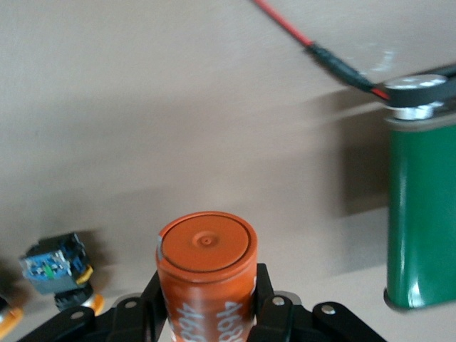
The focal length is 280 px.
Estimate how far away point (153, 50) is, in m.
0.191
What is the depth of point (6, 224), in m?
0.232
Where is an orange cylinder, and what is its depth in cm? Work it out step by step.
Pixel: (206, 249)
Edge pixels: (159, 276), (255, 276)
Apparent span = 255 - 159 = 96 px
Actual span: about 4.1 cm
Depth = focal length * actual span / apparent span = 280 * 4.1 / 96 = 12.0 cm
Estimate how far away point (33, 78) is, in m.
0.190
